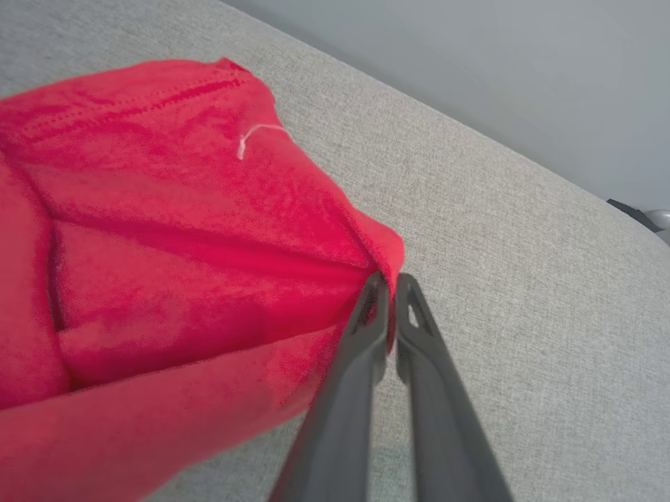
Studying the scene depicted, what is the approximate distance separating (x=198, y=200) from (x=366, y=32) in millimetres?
290

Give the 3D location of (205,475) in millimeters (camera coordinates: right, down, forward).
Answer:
(-50, 88, 139)

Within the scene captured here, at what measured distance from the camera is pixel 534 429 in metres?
0.172

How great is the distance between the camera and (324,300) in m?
0.151

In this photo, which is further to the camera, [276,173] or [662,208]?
[662,208]

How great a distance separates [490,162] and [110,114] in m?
0.213

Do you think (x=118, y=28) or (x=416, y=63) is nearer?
(x=118, y=28)

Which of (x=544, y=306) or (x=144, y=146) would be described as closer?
(x=144, y=146)

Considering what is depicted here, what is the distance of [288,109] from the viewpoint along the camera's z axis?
7.34 inches

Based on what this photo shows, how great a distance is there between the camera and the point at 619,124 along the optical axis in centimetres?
32.7

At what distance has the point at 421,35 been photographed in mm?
327

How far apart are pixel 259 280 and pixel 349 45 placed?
0.319 m

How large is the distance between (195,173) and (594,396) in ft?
0.844

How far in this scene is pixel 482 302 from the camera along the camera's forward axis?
0.183 metres

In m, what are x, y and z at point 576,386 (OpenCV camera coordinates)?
(0.145, 0.082, 0.189)

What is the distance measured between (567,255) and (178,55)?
0.260 m

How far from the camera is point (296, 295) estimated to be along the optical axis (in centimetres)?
15.3

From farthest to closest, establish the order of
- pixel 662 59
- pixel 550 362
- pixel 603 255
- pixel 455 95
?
pixel 455 95
pixel 662 59
pixel 603 255
pixel 550 362

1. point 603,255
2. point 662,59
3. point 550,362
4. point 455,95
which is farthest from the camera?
point 455,95

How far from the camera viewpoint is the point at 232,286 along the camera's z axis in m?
0.152

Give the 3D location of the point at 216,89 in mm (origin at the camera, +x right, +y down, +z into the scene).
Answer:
(-59, -80, 177)

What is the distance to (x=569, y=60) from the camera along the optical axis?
11.47 inches

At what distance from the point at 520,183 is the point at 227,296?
199 millimetres
